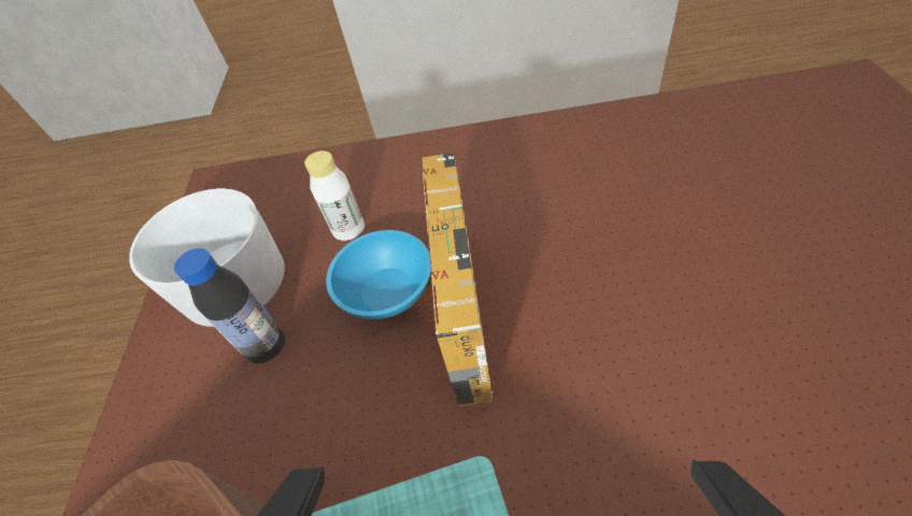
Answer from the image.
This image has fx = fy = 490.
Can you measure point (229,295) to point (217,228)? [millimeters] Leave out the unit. 201
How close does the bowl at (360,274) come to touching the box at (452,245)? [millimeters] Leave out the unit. 10
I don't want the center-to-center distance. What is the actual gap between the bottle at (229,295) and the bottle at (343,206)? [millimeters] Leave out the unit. 131
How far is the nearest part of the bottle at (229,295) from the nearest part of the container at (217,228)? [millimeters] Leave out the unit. 19
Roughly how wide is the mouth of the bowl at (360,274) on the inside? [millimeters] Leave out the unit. 103
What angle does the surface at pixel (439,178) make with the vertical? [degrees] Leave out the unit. 90
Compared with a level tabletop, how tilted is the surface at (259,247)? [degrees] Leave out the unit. 87
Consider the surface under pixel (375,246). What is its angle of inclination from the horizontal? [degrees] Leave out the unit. 61
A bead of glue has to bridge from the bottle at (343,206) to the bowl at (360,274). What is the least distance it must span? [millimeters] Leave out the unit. 40
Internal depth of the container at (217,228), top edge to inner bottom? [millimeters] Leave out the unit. 81
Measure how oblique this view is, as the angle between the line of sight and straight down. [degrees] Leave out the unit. 39
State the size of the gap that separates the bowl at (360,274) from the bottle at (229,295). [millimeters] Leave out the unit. 62
